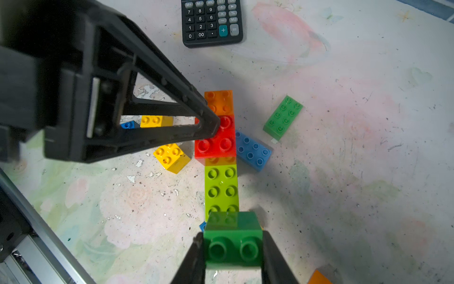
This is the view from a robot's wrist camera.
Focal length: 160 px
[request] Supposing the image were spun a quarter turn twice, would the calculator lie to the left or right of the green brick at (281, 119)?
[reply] right
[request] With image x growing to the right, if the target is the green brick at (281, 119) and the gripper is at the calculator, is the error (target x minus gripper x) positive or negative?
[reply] positive
